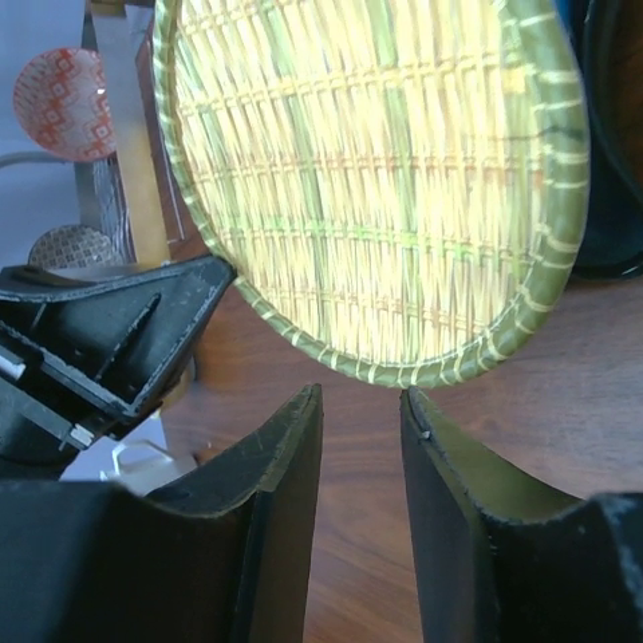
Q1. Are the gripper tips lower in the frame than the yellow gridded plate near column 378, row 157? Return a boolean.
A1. True.

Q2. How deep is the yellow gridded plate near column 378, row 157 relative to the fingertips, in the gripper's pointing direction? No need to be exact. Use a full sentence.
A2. Looking down the gripper's axis, the fingertips are behind the yellow gridded plate near column 378, row 157 by 0.08 m.

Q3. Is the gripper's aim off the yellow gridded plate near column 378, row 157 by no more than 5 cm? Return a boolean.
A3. true

